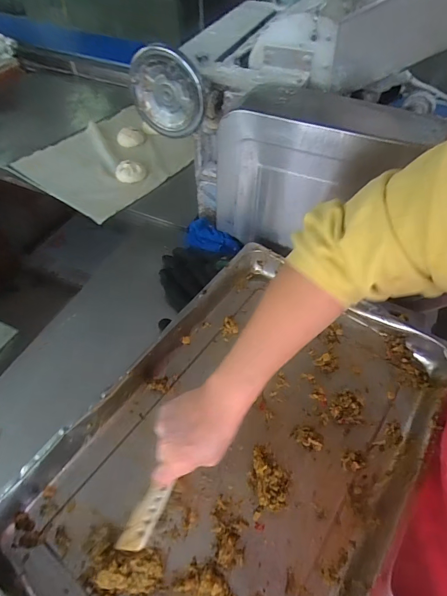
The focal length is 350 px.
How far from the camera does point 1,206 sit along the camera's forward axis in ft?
5.00

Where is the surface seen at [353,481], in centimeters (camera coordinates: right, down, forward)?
(17.1, 24.2, 46.5)

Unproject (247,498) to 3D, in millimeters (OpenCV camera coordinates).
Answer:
(30, 258, 456)

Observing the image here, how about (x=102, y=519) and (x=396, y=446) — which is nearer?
(x=102, y=519)

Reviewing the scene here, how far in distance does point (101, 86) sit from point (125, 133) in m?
0.55

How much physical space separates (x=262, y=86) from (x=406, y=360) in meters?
0.50

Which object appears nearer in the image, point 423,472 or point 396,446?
point 423,472

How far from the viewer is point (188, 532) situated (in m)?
0.43

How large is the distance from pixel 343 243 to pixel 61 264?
1.49m

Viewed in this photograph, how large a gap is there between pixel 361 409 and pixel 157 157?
2.879ft

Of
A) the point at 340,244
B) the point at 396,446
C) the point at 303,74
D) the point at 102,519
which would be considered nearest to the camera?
the point at 340,244

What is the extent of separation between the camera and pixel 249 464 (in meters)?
0.48

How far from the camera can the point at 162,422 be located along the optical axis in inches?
14.57

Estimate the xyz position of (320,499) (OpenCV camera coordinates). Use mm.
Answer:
(126, 261, 459)

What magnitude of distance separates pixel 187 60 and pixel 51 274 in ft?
4.04

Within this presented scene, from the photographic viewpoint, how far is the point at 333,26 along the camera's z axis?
1.747 ft

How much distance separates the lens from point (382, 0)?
19.21 inches

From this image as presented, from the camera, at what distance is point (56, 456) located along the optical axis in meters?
0.47

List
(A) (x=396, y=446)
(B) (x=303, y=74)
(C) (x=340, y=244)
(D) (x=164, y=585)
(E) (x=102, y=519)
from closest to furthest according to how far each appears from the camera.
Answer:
1. (C) (x=340, y=244)
2. (D) (x=164, y=585)
3. (E) (x=102, y=519)
4. (A) (x=396, y=446)
5. (B) (x=303, y=74)

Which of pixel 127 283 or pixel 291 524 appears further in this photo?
pixel 127 283

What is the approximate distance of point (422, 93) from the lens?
0.84m

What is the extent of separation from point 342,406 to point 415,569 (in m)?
0.26

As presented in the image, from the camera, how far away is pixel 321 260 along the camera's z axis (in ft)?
1.09
